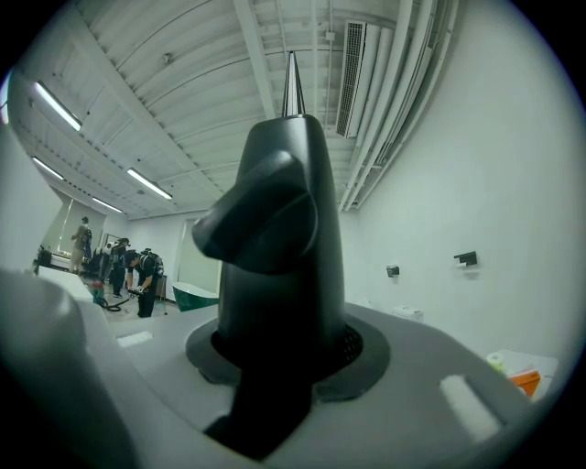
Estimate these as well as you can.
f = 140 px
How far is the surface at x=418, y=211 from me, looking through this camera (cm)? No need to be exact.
116

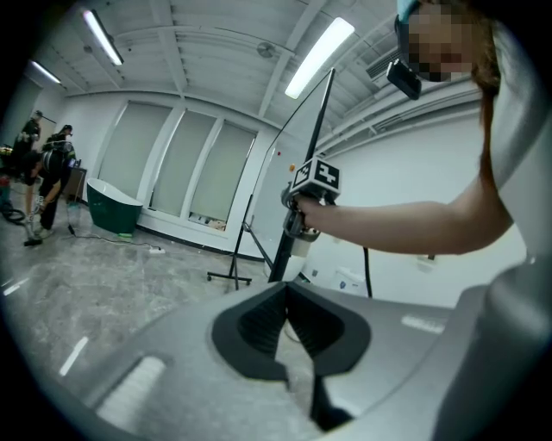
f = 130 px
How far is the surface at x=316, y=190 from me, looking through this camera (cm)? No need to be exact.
23

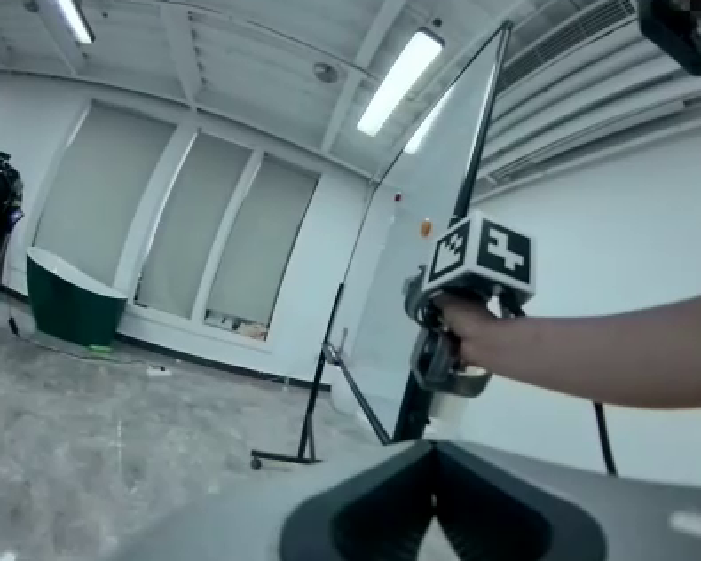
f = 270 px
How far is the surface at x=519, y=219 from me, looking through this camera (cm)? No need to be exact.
184

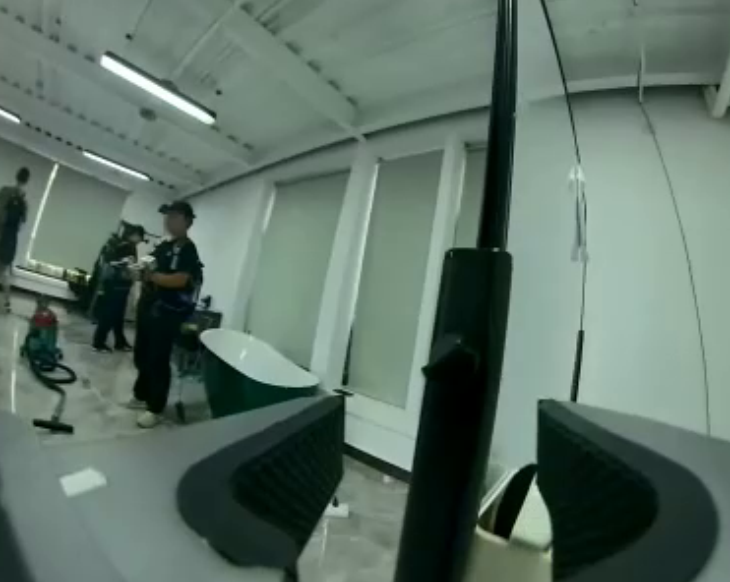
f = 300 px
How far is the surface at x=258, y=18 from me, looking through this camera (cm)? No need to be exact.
149

